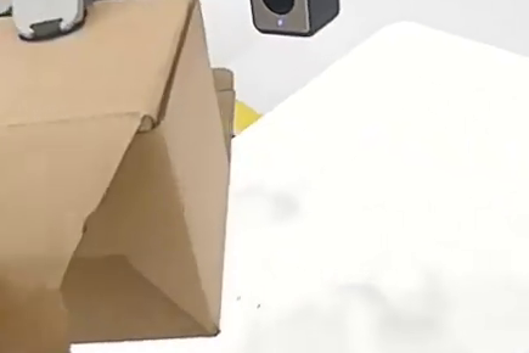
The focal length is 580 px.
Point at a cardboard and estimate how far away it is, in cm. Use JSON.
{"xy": [57, 179], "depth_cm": 14.5}
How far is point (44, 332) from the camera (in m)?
0.15
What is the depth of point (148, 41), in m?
0.18
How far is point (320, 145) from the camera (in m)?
0.58
